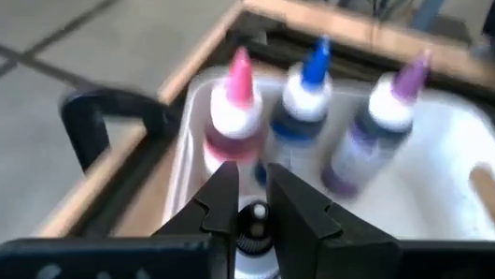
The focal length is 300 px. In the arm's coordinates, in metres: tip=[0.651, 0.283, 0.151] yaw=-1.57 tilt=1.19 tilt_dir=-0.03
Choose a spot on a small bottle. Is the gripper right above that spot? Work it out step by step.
Small bottle: pixel (253, 242)
Spot straight below the gripper: (237, 274)
Error right in the picture: about -0.003 m
Error up in the picture: about -0.024 m, ignoring height (the point only appears above the landing spot because of the viewpoint)
Picture right, in the arm's axes = (cos(yaw), sin(yaw)) = (cos(-1.57), sin(-1.57)) = (0.001, -1.000)
Picture up, in the arm's axes = (-sin(yaw), cos(yaw)) = (1.000, 0.001)
Move = error right * picture right + error up * picture up = -0.003 * (0.001, -1.000) + (-0.024) * (1.000, 0.001) = (-0.024, 0.003) m
New position = tip + move = (0.651, 0.283) + (-0.024, 0.003) = (0.627, 0.286) m
Distance to move = sqrt((-0.024)^2 + 0.003^2) = 0.024 m
Lined up (within 0.02 m)? 0.024 >= 0.02, so no
